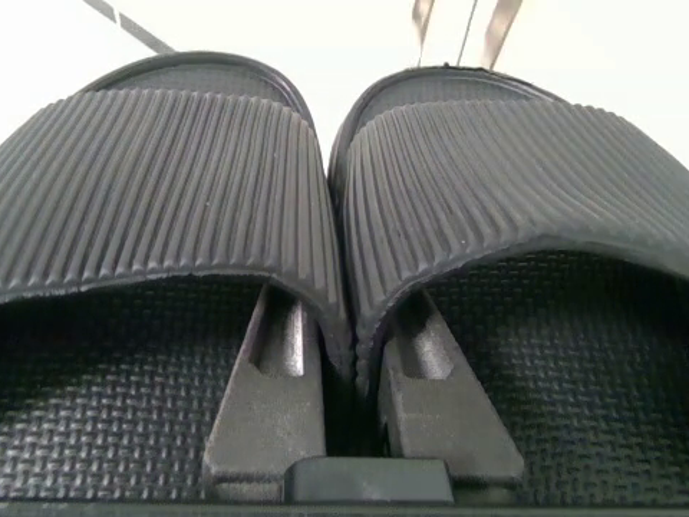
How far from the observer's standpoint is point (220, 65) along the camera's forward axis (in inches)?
5.41

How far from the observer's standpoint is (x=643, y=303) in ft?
0.36

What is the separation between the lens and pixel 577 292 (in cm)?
11.1

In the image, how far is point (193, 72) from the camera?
0.14m

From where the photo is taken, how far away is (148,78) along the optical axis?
0.437ft

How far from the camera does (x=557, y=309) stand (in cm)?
10.8

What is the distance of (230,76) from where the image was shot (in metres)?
0.14

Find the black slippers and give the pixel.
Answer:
[335,187]
